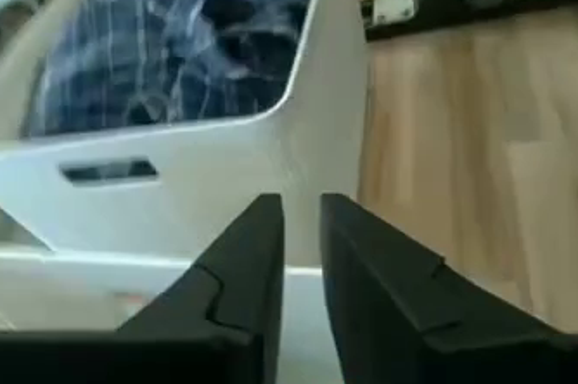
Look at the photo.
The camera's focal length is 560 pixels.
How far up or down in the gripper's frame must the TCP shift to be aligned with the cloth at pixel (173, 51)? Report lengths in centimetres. down 3.9
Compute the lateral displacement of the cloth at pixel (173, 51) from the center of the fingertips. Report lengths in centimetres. left 7.5
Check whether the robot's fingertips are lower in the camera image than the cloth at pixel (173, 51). yes
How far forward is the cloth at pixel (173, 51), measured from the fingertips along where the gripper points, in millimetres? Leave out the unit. 326
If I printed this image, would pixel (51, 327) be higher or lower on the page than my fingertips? lower
